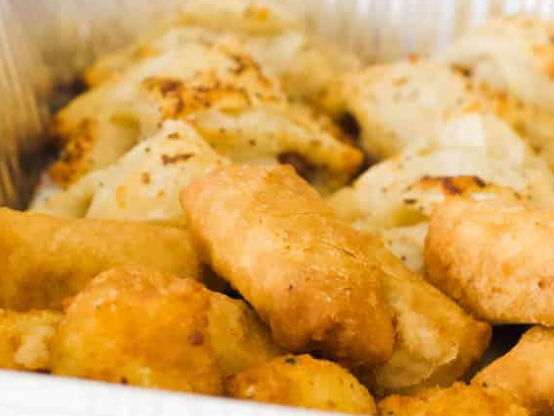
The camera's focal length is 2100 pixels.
Can u tell how long the golden fried egg roll at x=330, y=279 is
8 cm.
Is the golden fried egg roll at x=330, y=279 small enough across to fit a 8.4 cm opening? Reply YES or NO.
YES.
between the fried appetizer at x=202, y=107 and the golden fried egg roll at x=330, y=279 which is further from camera
The fried appetizer.
